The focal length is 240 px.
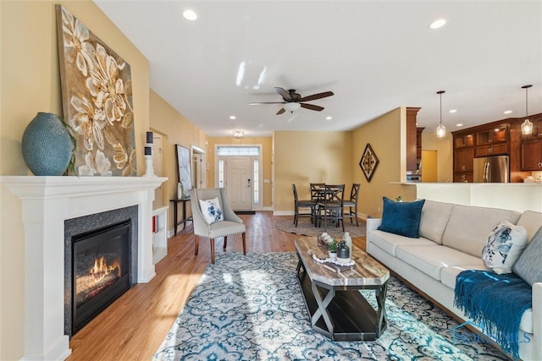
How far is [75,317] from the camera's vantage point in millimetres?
1816

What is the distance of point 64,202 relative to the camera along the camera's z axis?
1.60 metres

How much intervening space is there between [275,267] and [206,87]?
9.68 feet

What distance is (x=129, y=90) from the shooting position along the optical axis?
2.51m

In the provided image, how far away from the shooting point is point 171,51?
2723 millimetres

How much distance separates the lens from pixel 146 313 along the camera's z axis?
2.09 meters

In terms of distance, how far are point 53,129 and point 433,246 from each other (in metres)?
3.42

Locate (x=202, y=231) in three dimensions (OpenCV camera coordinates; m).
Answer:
(-0.96, 0.72, 3.35)

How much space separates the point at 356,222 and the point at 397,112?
2641 mm

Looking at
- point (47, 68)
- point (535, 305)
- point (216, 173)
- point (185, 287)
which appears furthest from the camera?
point (216, 173)

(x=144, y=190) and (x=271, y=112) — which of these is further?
(x=271, y=112)

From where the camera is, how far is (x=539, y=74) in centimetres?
337

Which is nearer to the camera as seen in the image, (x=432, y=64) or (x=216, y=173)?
(x=432, y=64)

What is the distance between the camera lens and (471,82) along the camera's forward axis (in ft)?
12.0

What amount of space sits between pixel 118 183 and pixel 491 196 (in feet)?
19.8

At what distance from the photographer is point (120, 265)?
7.96 feet

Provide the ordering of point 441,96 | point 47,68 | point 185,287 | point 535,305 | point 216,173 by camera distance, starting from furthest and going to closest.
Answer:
point 216,173 → point 441,96 → point 185,287 → point 47,68 → point 535,305

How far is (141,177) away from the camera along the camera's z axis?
243 centimetres

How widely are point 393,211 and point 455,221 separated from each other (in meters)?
0.70

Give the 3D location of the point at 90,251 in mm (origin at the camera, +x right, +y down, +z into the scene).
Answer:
(-1532, 603, 2006)

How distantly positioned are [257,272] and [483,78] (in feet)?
14.1

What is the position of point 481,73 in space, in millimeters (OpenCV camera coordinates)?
(2979, -1510, 3350)
